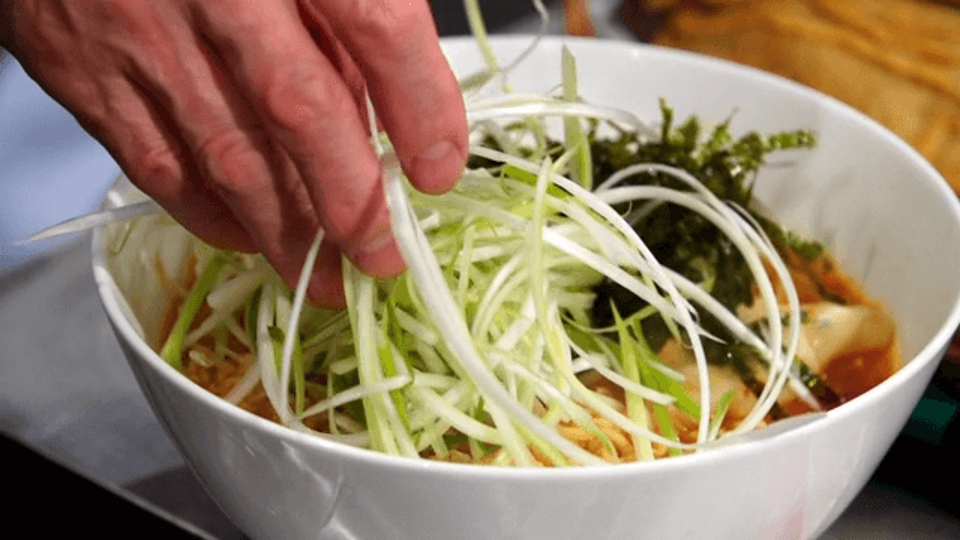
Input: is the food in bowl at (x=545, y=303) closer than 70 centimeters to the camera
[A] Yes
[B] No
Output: [A] Yes
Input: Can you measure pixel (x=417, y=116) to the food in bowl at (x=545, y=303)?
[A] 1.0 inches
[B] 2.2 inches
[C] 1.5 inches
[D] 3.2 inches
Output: [B] 2.2 inches
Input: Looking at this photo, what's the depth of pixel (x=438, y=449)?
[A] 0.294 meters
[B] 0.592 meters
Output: [A] 0.294 meters
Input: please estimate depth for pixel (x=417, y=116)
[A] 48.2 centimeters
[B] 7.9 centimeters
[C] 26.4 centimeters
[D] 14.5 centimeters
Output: [C] 26.4 centimeters
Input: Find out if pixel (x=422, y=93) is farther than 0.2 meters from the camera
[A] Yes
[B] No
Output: [A] Yes
